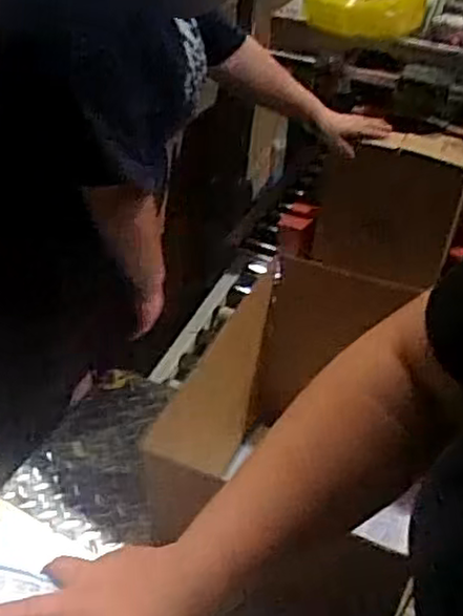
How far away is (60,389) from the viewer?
2.054 metres

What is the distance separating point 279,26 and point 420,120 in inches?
13.25

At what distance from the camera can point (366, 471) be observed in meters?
0.479

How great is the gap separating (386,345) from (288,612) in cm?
29.5

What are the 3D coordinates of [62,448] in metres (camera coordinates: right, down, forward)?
(-0.291, 0.242, 1.205)

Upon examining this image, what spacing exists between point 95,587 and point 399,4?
4.199 feet

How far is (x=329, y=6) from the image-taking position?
144.0cm

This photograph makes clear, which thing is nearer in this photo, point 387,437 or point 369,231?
point 387,437

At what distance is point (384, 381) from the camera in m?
0.458

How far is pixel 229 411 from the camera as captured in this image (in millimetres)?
928

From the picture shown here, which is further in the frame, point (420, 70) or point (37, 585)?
point (420, 70)

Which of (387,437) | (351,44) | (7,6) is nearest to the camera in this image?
(387,437)

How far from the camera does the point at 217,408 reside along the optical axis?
3.013ft

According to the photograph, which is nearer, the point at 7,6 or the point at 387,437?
the point at 387,437

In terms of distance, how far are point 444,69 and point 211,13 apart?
26.16 inches

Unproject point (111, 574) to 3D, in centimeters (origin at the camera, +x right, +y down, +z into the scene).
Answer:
(-8.2, 18.4, 48.1)

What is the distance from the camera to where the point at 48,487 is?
1144 millimetres

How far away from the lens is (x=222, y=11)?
178.8 cm

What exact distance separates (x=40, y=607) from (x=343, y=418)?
0.802 feet

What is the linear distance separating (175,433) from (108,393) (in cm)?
42.2

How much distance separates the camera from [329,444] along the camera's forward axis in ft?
1.541

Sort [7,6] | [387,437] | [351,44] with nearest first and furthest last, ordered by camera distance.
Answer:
[387,437]
[7,6]
[351,44]

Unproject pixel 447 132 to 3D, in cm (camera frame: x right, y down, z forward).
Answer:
(39.3, -32.0, 135.7)
